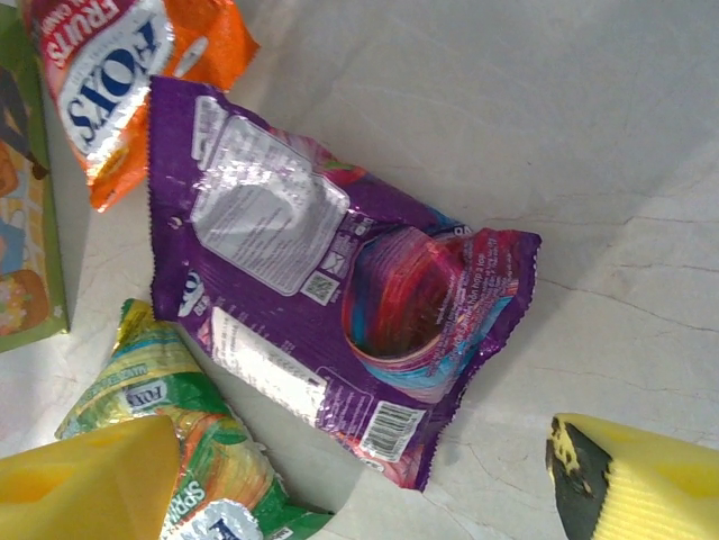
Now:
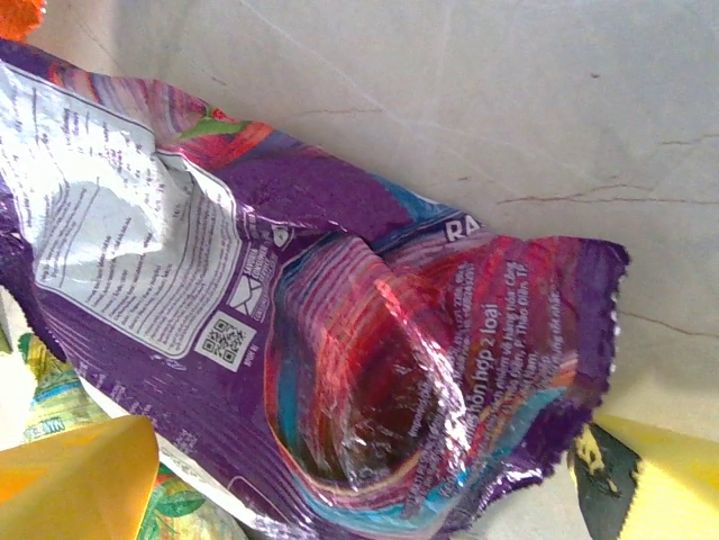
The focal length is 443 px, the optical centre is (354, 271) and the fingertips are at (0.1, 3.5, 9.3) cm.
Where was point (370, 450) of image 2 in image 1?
[412, 335]
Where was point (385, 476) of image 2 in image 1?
[420, 349]
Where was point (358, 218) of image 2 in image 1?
[414, 218]
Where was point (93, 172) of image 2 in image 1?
[264, 181]
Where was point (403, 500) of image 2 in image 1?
[428, 363]
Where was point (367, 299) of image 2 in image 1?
[420, 253]
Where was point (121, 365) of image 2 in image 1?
[248, 299]
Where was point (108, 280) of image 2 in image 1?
[247, 247]
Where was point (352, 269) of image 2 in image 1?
[411, 240]
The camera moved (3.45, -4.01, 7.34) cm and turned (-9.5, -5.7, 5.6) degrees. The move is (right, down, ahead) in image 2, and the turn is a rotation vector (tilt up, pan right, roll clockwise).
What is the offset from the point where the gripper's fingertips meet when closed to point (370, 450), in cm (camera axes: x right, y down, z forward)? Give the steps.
Match in image 1: (412, 335)
Lens distortion: small
With the camera's turn undone = (412, 335) rotated by (9.5, 5.7, -5.6) degrees = (459, 253)
Shift in y = 253 - 450 = -197 px
Pixels from centre = 253 - 271 = -18 px
Depth = (focal length × move down - pixels from centre × move ahead) / shift = (443 × (-4.01) - (-18) × 7.34) / (-197) = (-1776.43 - (-132.12)) / (-197) = -1644.31 / (-197) = 8.3 cm
Right of the camera = (x - centre x) × depth / focal length = (370 - 354) × 8.3 / 443 = 0.3 cm
Down from the camera = (y - centre y) × depth / focal length = (450 - 271) × 8.3 / 443 = 3.4 cm
Offset = (right, down, depth) - fingertips = (0.3, 3.4, 8.3) - (0.1, 3.5, 9.3) = (0.2, -0.1, -1.0) cm
Between the fingers? yes
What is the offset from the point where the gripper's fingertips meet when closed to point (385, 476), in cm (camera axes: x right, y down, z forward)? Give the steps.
Match in image 1: (420, 349)
Lens distortion: small
With the camera's turn undone = (420, 349) rotated by (9.5, 5.7, -5.6) degrees = (468, 267)
Shift in y = 267 - 476 = -209 px
Pixels from centre = 267 - 271 = -4 px
Depth = (focal length × move down - pixels from centre × move ahead) / shift = (443 × (-4.01) - (-4) × 7.34) / (-209) = (-1776.43 - (-29.36)) / (-209) = -1747.07 / (-209) = 8.4 cm
Right of the camera = (x - centre x) × depth / focal length = (385 - 354) × 8.4 / 443 = 0.6 cm
Down from the camera = (y - centre y) × depth / focal length = (476 - 271) × 8.4 / 443 = 3.9 cm
Offset = (right, down, depth) - fingertips = (0.6, 3.9, 8.4) - (0.1, 3.5, 9.3) = (0.5, 0.4, -0.9) cm
Between the fingers? yes
